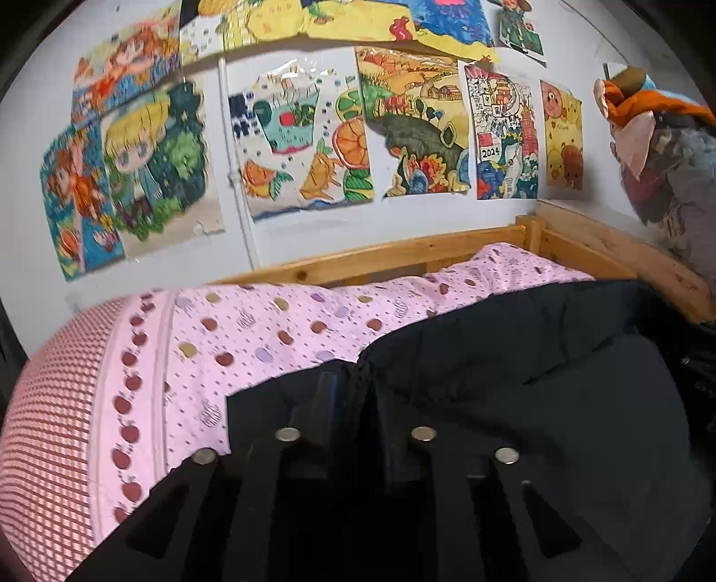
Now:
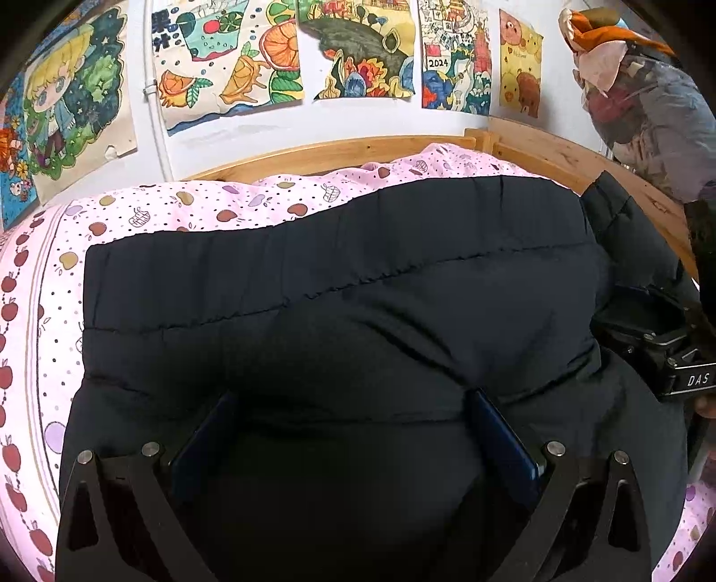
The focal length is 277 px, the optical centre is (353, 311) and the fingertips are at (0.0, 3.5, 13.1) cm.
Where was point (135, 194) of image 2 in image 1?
[238, 295]
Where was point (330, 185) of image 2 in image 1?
[400, 301]
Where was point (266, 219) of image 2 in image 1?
[350, 333]
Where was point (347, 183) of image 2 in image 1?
[413, 296]
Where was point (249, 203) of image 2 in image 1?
[335, 312]
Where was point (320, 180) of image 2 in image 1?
[391, 295]
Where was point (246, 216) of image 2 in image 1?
[334, 327]
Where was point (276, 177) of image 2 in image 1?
[357, 290]
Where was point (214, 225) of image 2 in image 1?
[309, 336]
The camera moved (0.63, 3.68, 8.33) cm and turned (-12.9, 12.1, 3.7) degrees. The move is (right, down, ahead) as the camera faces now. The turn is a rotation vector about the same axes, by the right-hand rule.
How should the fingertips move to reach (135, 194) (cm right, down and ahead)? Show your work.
In image 1: (238, 295)
Lens distortion: too large to triangulate
Depth: about 18.5 cm
Right of the camera: about -20.9 cm
Down from the camera: about -11.3 cm
Offset = (right, down, depth) - fingertips = (-20.9, -11.3, 18.5) - (0.0, 3.5, 13.1) = (-20.9, -14.8, 5.4) cm
Between the fingers? no
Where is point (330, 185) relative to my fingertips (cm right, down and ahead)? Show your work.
In image 1: (400, 301)
Lens distortion: too large to triangulate
Depth: about 26.9 cm
Right of the camera: about -2.4 cm
Down from the camera: about -13.3 cm
Offset = (right, down, depth) - fingertips = (-2.4, -13.3, 26.9) - (0.0, 3.5, 13.1) = (-2.4, -16.8, 13.8) cm
Between the fingers? no
